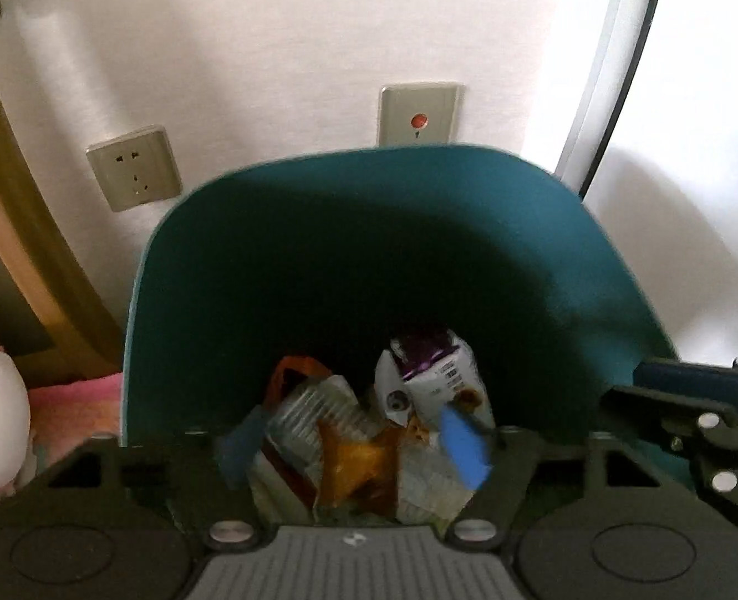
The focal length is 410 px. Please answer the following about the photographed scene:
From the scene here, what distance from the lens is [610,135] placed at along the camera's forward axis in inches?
14.67

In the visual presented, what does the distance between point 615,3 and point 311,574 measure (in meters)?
0.423

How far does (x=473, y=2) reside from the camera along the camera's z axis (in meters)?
0.267

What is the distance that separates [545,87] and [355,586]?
0.442 m

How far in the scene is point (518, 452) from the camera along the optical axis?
85mm

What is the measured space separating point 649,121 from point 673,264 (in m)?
0.149

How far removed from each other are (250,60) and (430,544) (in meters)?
0.323

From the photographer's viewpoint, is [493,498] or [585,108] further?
[585,108]

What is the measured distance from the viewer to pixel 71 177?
0.936 ft

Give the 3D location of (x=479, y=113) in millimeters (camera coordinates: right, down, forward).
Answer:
(111, -184, 367)

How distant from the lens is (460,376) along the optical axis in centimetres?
26.7

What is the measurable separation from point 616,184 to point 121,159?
0.504 metres

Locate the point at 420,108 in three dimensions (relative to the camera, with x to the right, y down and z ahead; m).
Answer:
(0.048, -0.176, 0.348)

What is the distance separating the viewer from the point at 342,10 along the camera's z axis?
0.254 meters

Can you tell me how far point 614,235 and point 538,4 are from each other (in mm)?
274

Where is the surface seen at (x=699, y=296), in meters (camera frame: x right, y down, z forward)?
(0.327, -0.005, 0.309)

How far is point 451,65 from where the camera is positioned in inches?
12.43

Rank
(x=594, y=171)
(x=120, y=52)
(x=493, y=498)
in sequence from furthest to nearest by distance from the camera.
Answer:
(x=594, y=171)
(x=120, y=52)
(x=493, y=498)

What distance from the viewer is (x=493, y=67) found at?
32.6cm

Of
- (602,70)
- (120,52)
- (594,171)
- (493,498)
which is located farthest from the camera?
(594,171)

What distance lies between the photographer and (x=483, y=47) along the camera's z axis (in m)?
0.306

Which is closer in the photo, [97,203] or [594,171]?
[97,203]
